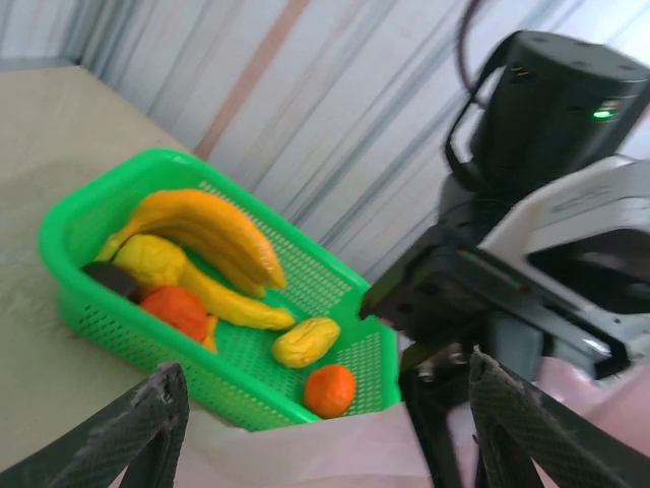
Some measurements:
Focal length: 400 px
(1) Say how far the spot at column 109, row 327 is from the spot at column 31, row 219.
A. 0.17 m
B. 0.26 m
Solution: A. 0.17 m
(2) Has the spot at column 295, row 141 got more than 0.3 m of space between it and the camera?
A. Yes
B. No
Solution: A. Yes
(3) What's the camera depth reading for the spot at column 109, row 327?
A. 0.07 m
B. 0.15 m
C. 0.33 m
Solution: C. 0.33 m
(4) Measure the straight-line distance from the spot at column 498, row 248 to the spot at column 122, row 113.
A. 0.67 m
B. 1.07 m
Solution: A. 0.67 m
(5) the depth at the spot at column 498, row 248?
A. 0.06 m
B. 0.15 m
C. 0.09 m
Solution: B. 0.15 m
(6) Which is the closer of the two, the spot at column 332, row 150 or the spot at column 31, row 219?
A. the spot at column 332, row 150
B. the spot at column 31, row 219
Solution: B. the spot at column 31, row 219
